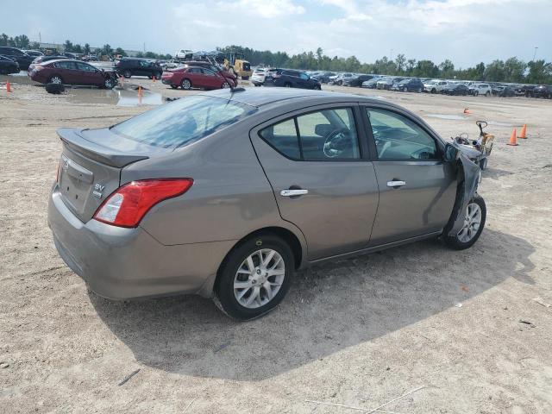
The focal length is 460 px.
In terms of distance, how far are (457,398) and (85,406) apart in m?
2.26

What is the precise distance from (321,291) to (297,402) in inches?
57.9

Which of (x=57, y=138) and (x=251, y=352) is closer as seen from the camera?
(x=251, y=352)

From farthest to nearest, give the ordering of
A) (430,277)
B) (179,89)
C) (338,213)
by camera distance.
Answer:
1. (179,89)
2. (430,277)
3. (338,213)

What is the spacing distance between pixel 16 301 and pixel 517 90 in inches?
2660

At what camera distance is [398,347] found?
3408 mm

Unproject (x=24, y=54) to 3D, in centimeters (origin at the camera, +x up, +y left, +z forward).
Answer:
(1243, 2052, 3744)

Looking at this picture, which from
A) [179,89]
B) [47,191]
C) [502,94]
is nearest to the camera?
[47,191]

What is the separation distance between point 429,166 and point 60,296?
11.6 feet

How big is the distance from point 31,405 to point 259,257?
1712mm

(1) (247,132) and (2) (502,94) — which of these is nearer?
(1) (247,132)

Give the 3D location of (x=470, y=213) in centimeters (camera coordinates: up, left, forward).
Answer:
(-7, -224, 529)

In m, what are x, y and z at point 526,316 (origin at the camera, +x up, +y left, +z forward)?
(-0.95, -2.17, 3.98)

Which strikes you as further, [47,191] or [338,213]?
[47,191]

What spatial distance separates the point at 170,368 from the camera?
3.00 metres

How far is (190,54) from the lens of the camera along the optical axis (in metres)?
65.0

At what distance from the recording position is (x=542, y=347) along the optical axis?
11.7ft

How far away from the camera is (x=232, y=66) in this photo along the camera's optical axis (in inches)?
2213

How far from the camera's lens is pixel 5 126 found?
11578 millimetres

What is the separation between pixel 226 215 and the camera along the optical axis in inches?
124

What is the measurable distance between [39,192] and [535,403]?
19.4 ft

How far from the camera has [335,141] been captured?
13.0 feet

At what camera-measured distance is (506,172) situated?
995cm
